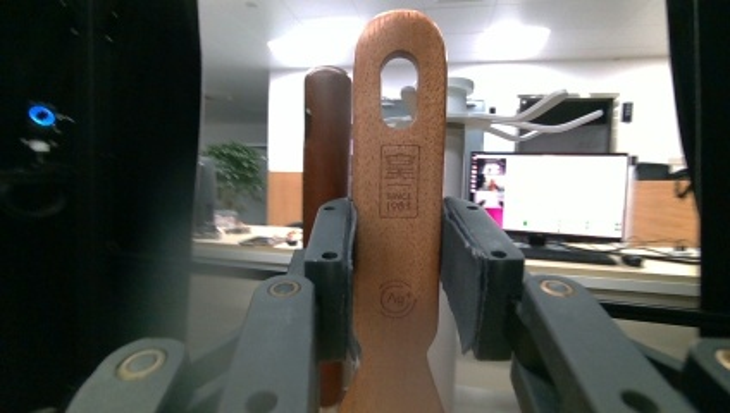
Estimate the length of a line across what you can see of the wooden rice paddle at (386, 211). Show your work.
Real size ≈ 2.0 cm
Opposite edges: (357, 211), (440, 212)
Size in the image = √((440 - 357)² + (212 - 211)²) = 83 px
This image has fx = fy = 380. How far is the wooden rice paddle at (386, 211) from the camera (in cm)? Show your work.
Depth = focal length × real size / size in the image = 380 × 2.0 / 83 = 9.2 cm
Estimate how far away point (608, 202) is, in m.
1.50
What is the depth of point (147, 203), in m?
1.32
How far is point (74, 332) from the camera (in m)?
1.35
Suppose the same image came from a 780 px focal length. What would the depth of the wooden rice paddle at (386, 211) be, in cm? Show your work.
Depth = focal length × real size / size in the image = 780 × 2.0 / 83 = 18.8 cm
